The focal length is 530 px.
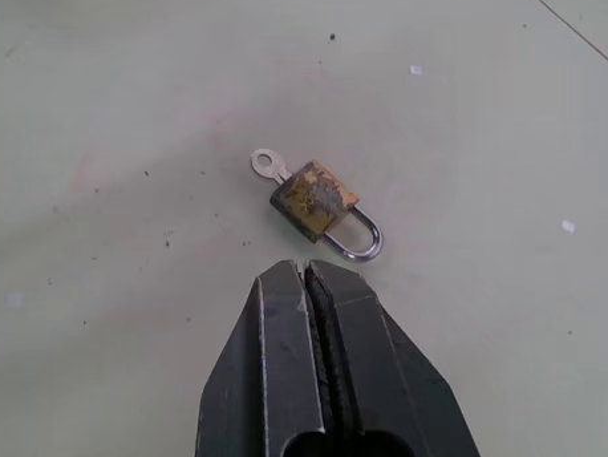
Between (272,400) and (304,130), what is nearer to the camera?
(272,400)

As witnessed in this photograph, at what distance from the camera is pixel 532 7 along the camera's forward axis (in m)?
0.291

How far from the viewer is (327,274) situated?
0.086 metres

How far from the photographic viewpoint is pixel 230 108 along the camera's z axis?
21.4 centimetres

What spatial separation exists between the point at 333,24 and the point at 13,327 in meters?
0.191

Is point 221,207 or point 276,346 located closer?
point 276,346

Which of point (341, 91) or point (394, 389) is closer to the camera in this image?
point (394, 389)

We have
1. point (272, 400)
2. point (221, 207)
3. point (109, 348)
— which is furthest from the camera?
point (221, 207)

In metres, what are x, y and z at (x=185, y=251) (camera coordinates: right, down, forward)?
(-0.041, 0.008, 0.179)

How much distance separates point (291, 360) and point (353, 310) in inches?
0.54

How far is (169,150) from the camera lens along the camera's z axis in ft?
0.648

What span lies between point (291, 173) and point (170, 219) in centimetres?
5.1

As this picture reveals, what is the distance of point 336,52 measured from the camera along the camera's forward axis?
0.243m

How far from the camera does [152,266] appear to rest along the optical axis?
6.82 inches

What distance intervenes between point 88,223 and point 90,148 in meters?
0.032

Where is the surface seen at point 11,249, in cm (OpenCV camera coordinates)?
(-9.6, 0.7, 16.3)

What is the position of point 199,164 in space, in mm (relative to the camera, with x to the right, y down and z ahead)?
(-40, -24, 198)

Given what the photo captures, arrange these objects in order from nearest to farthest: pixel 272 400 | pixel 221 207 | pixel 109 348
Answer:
1. pixel 272 400
2. pixel 109 348
3. pixel 221 207

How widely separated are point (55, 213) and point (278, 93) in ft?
0.339

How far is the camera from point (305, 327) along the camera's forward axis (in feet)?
0.236

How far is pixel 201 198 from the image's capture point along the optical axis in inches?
7.52

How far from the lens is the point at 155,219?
0.182 meters

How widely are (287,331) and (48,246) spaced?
127 millimetres
